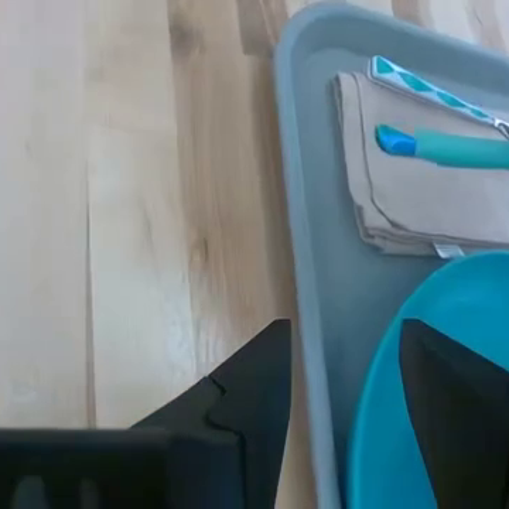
* **approach-axis distance from the jaw tips to the tan napkin at pixel (470, 198):** 217 mm.
* **the tan napkin at pixel (470, 198) side relative to gripper (left/right):** Right.
